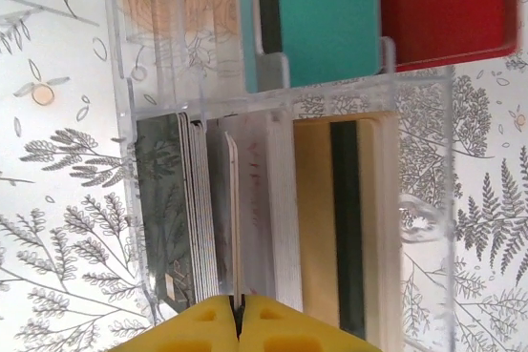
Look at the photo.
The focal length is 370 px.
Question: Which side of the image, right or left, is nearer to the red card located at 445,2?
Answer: right

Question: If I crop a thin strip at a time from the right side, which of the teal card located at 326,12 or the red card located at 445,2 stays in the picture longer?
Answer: the teal card

